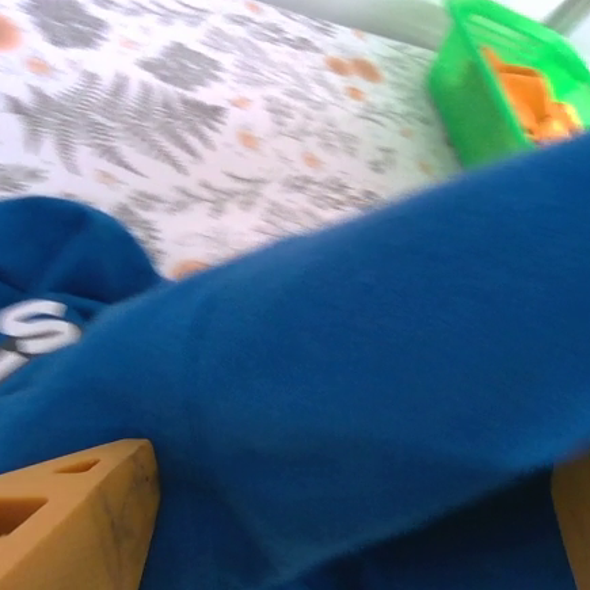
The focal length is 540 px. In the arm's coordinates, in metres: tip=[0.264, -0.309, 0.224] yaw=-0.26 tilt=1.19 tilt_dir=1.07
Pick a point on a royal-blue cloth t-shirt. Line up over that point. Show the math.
Royal-blue cloth t-shirt: pixel (431, 346)
Going straight down, the gripper lands at: (355, 463)
Error right in the image ≈ -0.006 m, ignoring height (the point only appears right of the landing spot because of the viewpoint)
Error up in the image ≈ 0.005 m
Image right, in the arm's axes = (cos(yaw), sin(yaw)) = (cos(-0.26), sin(-0.26)) = (0.966, -0.257)
Image up, in the arm's axes = (-sin(yaw), cos(yaw)) = (0.257, 0.966)
Move = error right * image right + error up * image up = -0.006 * (0.966, -0.257) + 0.005 * (0.257, 0.966) = (-0.005, 0.006) m
New position = tip + move = (0.264, -0.309) + (-0.005, 0.006) = (0.259, -0.303) m
Distance to move = sqrt((-0.005)^2 + 0.006^2) = 0.008 m
Lined up to begin with (within 0.02 m)? 0.008 < 0.02, so yes
